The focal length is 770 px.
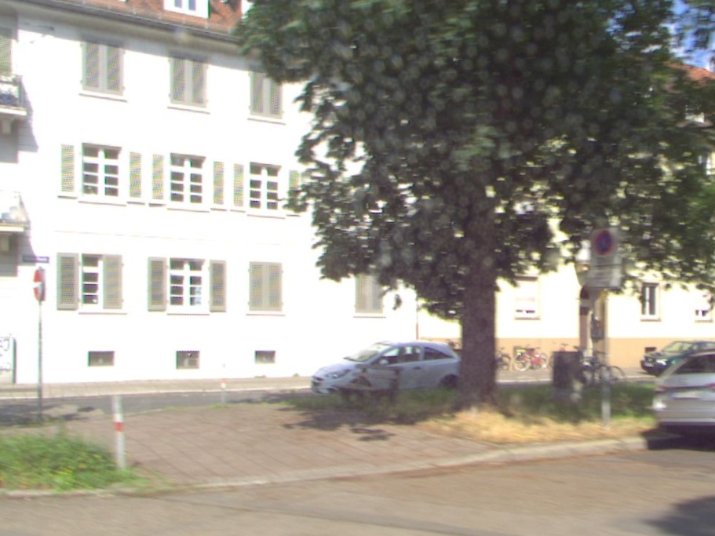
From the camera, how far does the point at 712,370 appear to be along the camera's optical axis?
9526 millimetres

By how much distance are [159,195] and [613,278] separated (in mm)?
18518

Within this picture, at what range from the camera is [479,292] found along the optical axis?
12330 millimetres

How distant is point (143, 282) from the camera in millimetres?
26379

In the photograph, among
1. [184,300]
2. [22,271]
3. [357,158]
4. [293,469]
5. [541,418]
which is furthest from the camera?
[184,300]

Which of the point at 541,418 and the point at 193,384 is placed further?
the point at 193,384

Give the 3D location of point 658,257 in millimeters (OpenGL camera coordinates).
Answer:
(5999, 234, -14744)

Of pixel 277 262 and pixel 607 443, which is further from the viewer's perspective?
pixel 277 262

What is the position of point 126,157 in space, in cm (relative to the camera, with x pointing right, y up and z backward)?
(-717, 332, -2651)

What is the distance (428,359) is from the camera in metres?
19.7

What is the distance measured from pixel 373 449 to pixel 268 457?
4.63ft

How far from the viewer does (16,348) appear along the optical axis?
24952 mm

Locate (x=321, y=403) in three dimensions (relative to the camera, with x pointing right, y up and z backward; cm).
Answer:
(-68, -262, -1563)

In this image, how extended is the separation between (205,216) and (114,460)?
60.4 feet

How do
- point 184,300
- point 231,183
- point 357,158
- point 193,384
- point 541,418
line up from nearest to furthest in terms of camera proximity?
point 357,158 < point 541,418 < point 193,384 < point 231,183 < point 184,300

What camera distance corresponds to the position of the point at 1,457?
28.8ft

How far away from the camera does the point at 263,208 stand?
92.3ft

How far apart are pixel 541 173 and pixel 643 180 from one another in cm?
217

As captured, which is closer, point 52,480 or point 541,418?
point 52,480

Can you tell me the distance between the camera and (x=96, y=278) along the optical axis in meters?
26.1

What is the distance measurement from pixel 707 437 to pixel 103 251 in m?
20.3

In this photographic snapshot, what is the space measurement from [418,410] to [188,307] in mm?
15252

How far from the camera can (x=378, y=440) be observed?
11.0 m
